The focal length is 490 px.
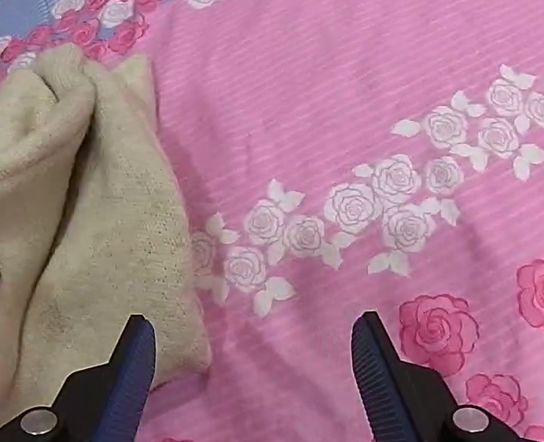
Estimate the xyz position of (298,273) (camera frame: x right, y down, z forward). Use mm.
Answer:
(13, 26, 238)

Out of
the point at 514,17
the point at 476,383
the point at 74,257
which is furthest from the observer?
the point at 514,17

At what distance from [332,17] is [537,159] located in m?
0.158

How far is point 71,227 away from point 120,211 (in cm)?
3.2

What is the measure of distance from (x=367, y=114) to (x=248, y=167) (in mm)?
72

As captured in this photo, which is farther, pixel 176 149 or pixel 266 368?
pixel 176 149

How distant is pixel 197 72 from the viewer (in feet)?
1.020

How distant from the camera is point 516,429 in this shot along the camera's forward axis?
0.180 meters

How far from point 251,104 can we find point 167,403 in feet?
0.579

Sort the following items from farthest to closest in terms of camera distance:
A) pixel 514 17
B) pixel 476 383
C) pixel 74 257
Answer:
pixel 514 17, pixel 74 257, pixel 476 383

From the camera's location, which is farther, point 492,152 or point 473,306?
point 492,152

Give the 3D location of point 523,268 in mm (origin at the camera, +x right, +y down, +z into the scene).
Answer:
(117, 23, 204)

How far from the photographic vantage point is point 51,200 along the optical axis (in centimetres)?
22.4

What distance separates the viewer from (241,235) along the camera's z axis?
254mm

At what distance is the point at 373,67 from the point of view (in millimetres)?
271

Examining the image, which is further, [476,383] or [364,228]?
[364,228]

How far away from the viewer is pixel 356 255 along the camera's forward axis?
9.19 inches

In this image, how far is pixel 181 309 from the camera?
8.02 inches

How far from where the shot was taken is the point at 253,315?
23.6 centimetres

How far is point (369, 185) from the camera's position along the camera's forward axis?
9.61 inches

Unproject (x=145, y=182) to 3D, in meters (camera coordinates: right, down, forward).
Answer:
(-0.058, -0.017, 0.219)

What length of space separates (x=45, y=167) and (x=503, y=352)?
0.748 ft

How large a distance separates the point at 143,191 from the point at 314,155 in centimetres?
9.5
